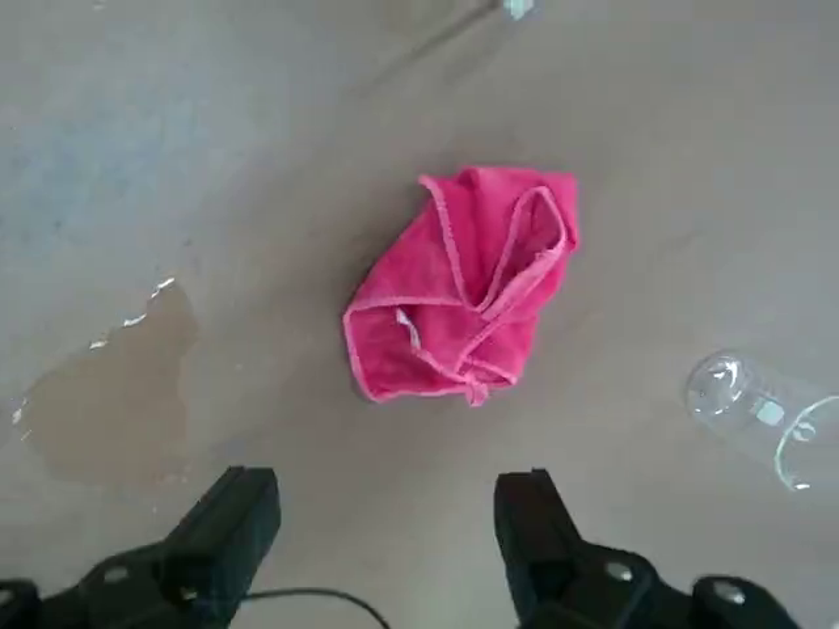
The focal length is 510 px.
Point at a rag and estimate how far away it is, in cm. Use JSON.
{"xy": [460, 285], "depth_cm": 33.5}
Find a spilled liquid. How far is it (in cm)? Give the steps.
Position in the image: (116, 393)
Opposite edges: (90, 346), (186, 470)
Apparent span = sqrt((186 - 90)^2 + (470 - 346)^2) = 157 px
Actual span ≈ 10.3 cm
Distance from the camera = focal length * actual span / apparent span = 510 * 10.3 / 157 = 33.5 cm
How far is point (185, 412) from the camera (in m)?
0.33
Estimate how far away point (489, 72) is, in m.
0.31
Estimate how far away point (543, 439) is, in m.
0.42
